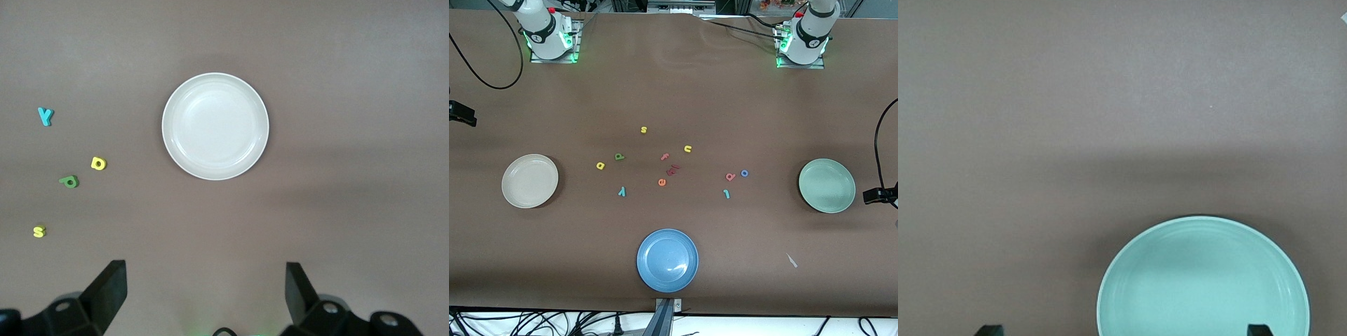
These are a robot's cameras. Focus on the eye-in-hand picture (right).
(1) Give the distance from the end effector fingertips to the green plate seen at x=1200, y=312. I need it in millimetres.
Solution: 261 millimetres
